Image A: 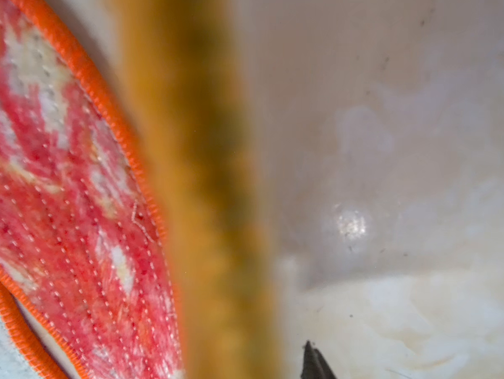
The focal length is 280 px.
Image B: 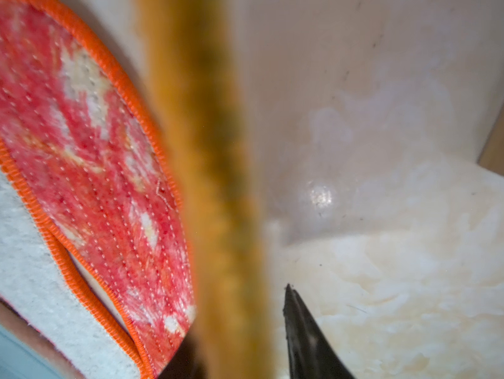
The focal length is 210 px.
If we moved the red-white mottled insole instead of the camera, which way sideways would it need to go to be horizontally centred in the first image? right
